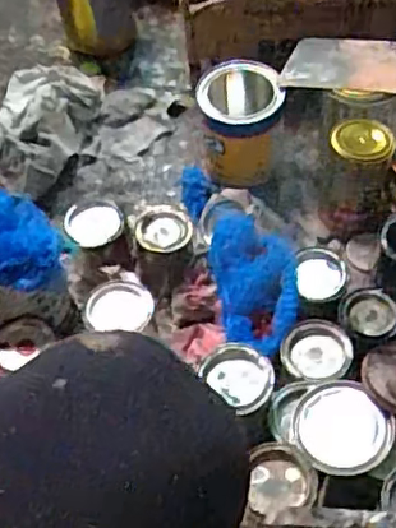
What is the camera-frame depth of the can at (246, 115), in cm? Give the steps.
Opposite edges: (240, 59), (240, 188)
True size across the view ≈ 16.3 cm
Apparent size = 188 - 59 = 129 px
Focal length ≈ 750 px
Distance from the camera = focal length * true size / apparent size = 750 * 16.3 / 129 = 94.8 cm
